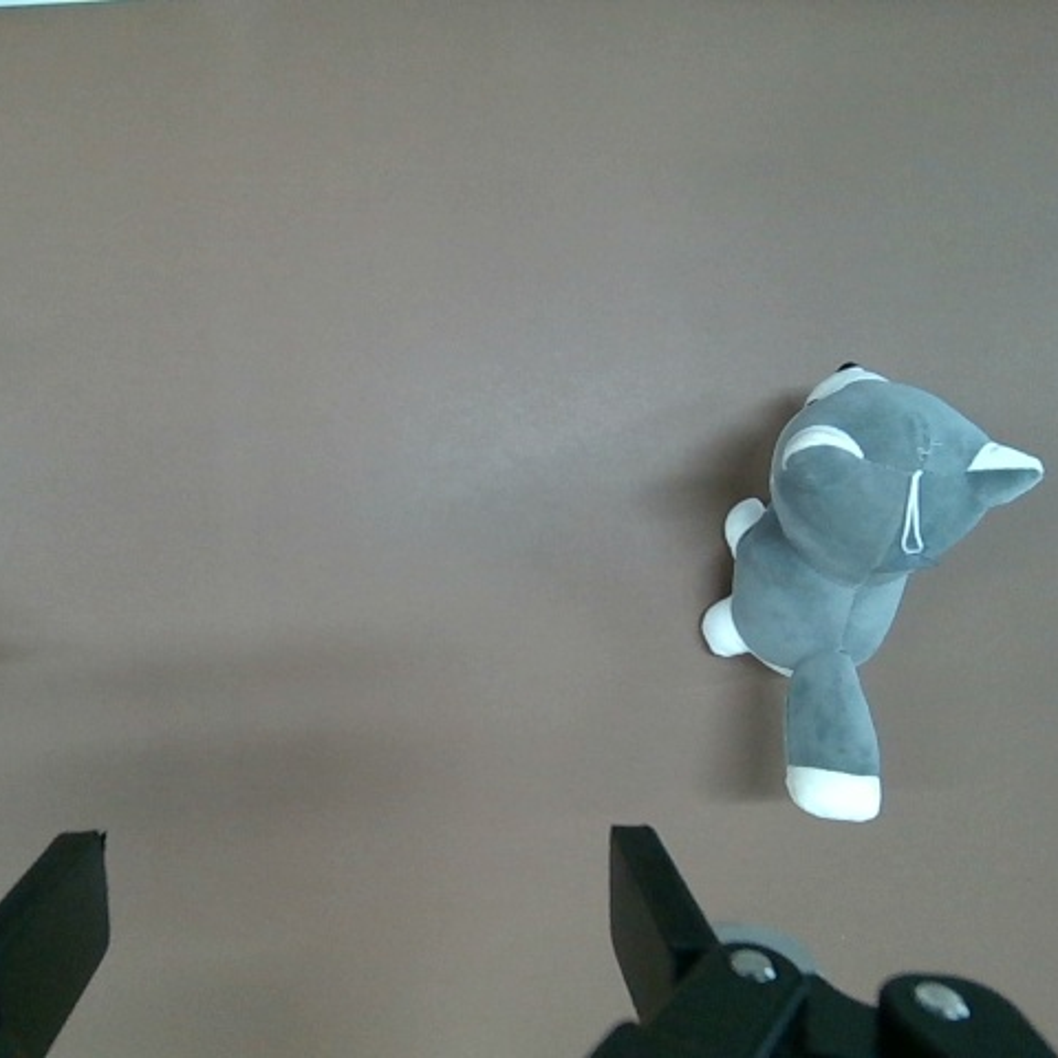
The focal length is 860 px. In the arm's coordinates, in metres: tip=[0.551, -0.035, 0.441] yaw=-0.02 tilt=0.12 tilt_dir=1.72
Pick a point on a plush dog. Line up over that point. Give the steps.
Plush dog: pixel (851, 554)
Where the gripper would land: (407, 614)
Error right in the picture ≈ 0.257 m
Error up in the picture ≈ 0.044 m
Picture right, in the arm's axes = (cos(yaw), sin(yaw)) = (cos(-0.02), sin(-0.02)) = (1.000, -0.020)
Picture up, in the arm's axes = (-sin(yaw), cos(yaw)) = (0.020, 1.000)
Move = error right × picture right + error up × picture up = 0.257 × (1.000, -0.020) + 0.044 × (0.020, 1.000) = (0.258, 0.039) m
Target = tip + move = (0.551, -0.035) + (0.258, 0.039) = (0.809, 0.004) m
Length of the move = √(0.258² + 0.039²) = 0.261 m
Lined up to begin with (within 0.02 m)? 0.261 ≥ 0.02, so no
